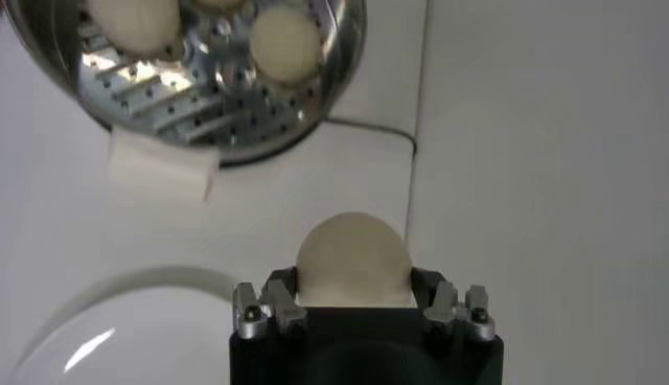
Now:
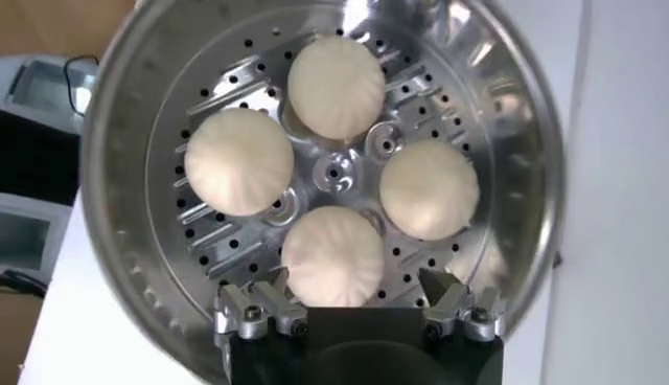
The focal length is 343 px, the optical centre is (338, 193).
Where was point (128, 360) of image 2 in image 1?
[36, 215]
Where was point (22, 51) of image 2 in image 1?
out of view
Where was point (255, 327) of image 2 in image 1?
on the gripper
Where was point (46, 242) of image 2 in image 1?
out of view
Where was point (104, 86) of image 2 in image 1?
out of view
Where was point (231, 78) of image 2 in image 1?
out of view
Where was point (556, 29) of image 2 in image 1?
out of view
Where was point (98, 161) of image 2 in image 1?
out of view
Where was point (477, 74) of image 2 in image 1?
out of view
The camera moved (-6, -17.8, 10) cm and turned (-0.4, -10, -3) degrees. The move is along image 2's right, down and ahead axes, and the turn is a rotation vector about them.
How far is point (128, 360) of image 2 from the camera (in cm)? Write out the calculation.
In image 1: (36, 215)
Lens distortion: small
Without the rotation = (36, 215) rotated by (0.4, 10, 3) degrees = (128, 198)
Parallax in y = 198 - 360 = -162 px
Pixels from centre = 198 - 193 = 5 px
Depth = (focal length * move down - pixels from centre * move ahead) / parallax = (343 * (-17.8) - 5 * 10) / (-162) = (-6105.4 - 50) / (-162) = -6155.4 / (-162) = 38.0 cm
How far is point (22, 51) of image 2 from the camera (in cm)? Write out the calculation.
In image 1: out of view, so can't triangulate
Depth by eye: about 109.9 cm
